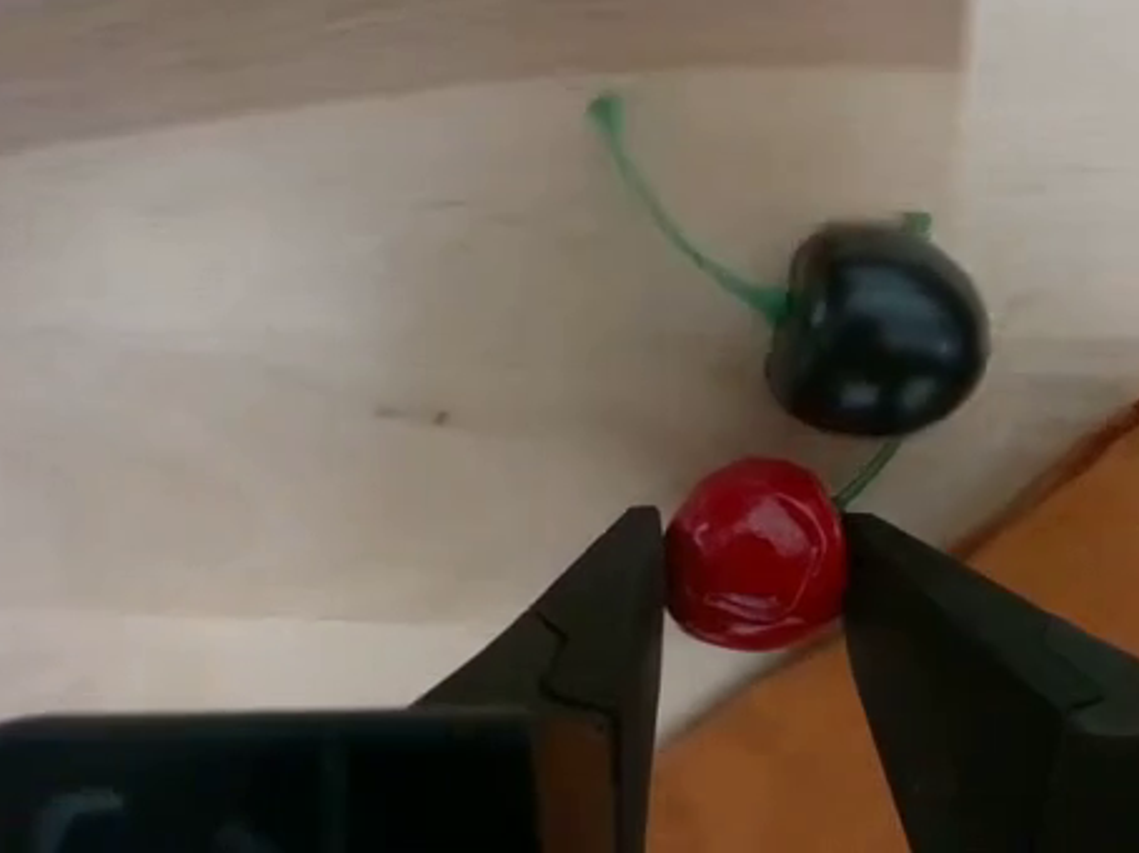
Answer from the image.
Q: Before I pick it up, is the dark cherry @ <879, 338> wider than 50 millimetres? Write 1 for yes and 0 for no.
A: 0
